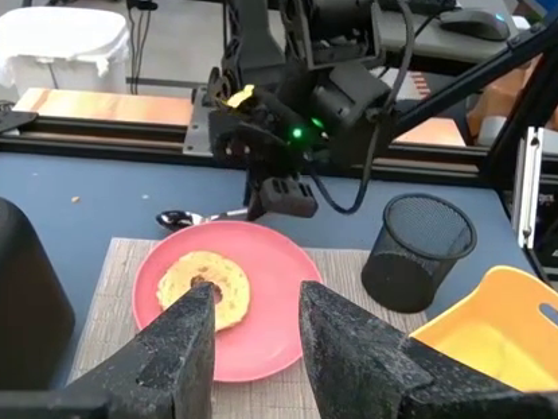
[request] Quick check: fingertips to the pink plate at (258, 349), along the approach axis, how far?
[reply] Along the tool axis, the pink plate at (258, 349) sits beyond the tool tip by 10.6 in.
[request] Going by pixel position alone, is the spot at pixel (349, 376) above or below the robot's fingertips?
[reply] The spot at pixel (349, 376) appears below the robot's fingertips in the shot.
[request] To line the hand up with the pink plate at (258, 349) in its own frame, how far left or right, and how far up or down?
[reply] To center the pink plate at (258, 349) on the tool axis, the gripper moves 0.9 in right and 8.2 in down.
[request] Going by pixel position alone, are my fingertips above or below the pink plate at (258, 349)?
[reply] The fingertips appear above the pink plate at (258, 349) in the 2D image.
